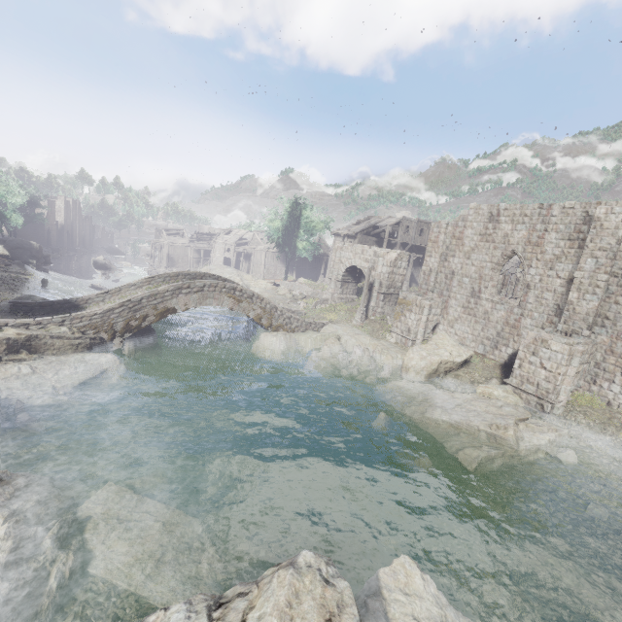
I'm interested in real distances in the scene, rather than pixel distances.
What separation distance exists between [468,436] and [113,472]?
44.0 feet

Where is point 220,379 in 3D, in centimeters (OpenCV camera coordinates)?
(-518, 390, 1772)

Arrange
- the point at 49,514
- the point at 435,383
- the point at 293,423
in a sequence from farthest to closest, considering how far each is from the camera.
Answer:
the point at 435,383, the point at 293,423, the point at 49,514

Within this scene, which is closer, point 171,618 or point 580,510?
point 171,618

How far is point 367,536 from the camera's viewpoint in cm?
907

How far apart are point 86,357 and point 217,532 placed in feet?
36.7

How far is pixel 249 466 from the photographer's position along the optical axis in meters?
11.4

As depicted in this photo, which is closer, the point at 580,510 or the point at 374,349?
the point at 580,510

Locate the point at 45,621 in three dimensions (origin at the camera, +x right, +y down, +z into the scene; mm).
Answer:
(-5085, 5940, 5949)

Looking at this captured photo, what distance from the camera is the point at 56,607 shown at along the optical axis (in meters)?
6.22

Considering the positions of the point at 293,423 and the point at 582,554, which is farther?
the point at 293,423

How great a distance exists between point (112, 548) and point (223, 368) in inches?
469

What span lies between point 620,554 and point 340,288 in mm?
25589

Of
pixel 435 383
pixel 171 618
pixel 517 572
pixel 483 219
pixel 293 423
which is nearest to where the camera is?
pixel 171 618

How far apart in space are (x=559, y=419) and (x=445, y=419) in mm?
5651

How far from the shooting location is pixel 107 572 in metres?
7.05

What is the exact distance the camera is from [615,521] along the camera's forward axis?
32.4ft

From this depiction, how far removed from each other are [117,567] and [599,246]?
2264 cm

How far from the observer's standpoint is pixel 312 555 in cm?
488

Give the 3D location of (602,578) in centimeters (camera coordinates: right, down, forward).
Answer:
(773, 711, 826)

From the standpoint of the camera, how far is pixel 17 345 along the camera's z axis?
13695 millimetres

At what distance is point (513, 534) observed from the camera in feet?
30.9

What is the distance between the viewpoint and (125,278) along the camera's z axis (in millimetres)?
50531
